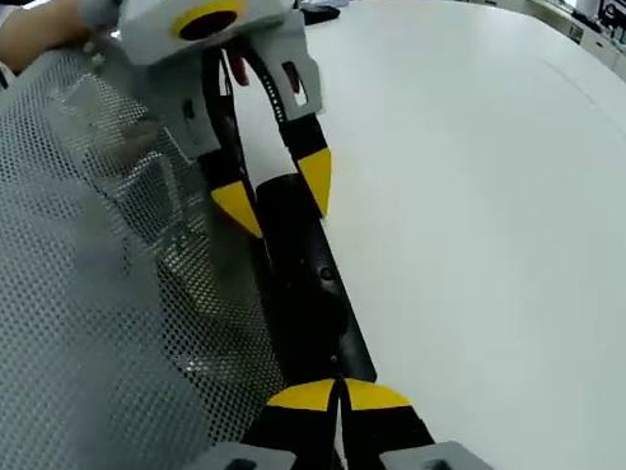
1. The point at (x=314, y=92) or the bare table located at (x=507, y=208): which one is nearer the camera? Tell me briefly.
The point at (x=314, y=92), by the look of it.
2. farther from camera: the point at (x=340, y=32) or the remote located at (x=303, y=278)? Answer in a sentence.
The more distant is the point at (x=340, y=32).
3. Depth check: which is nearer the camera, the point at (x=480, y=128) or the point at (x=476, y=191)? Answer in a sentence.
That's the point at (x=476, y=191).
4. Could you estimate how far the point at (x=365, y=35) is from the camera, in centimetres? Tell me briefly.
Maybe 36.1 cm.
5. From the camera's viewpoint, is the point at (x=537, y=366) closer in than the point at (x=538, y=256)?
yep
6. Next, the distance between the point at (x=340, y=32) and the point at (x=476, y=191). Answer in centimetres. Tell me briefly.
About 40.0 cm, straight-line.
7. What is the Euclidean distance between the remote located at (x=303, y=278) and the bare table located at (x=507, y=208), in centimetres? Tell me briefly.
Roughly 16.1 cm in a straight line.
